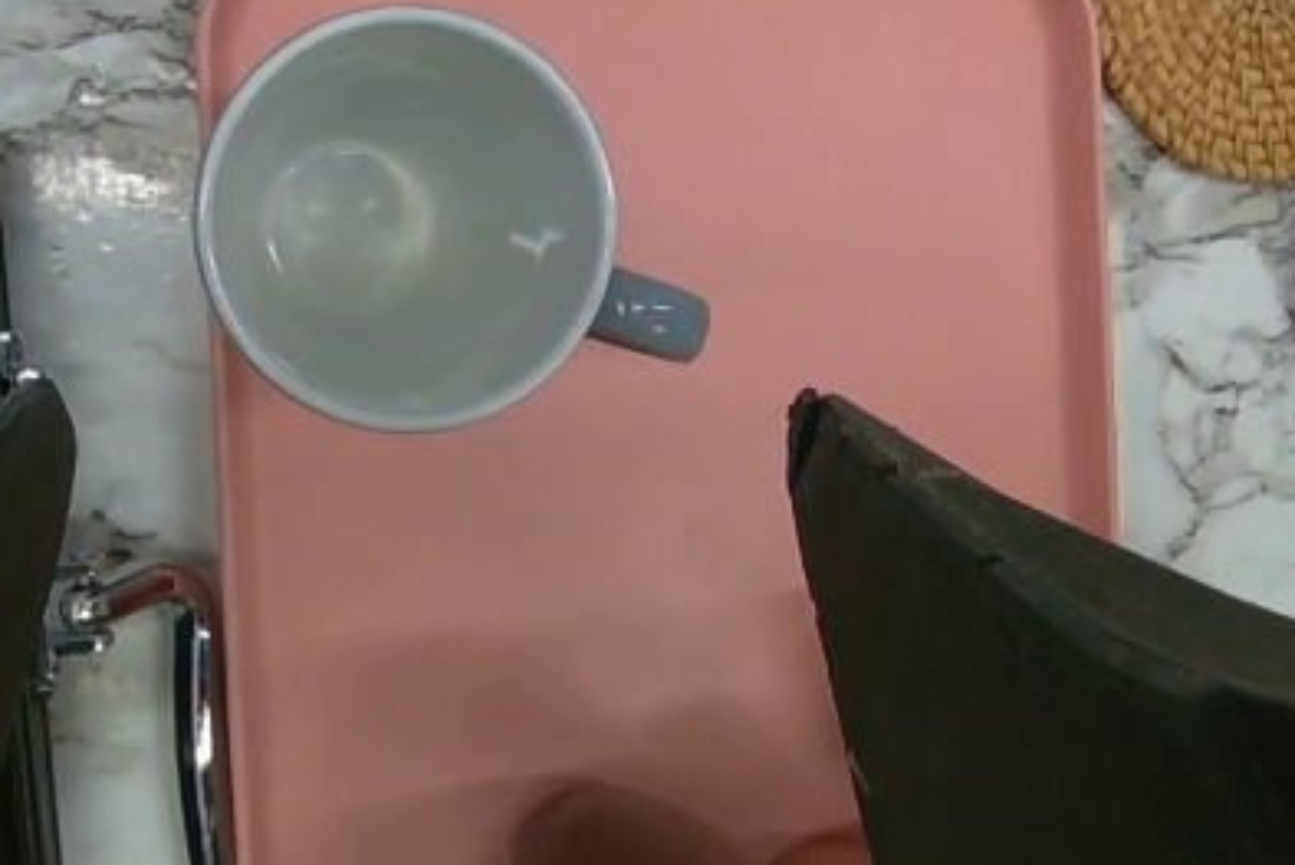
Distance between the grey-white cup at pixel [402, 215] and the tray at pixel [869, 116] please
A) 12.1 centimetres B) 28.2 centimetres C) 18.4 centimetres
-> A)
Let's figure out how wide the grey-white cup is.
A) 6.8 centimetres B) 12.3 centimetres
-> A)
